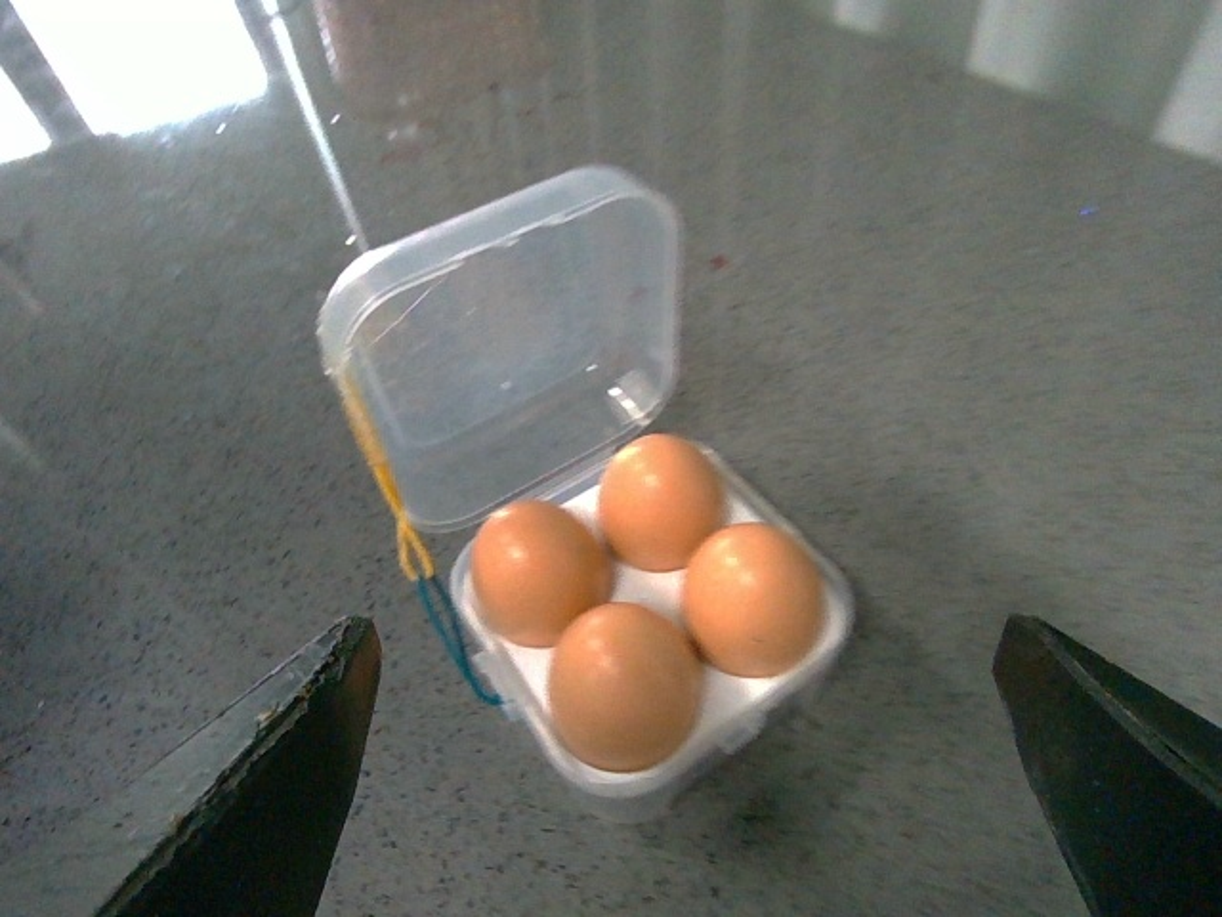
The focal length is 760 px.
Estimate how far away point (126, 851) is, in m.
0.063
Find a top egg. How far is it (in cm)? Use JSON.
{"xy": [659, 495], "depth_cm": 23.4}
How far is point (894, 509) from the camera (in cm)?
28.7
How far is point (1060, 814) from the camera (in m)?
0.088
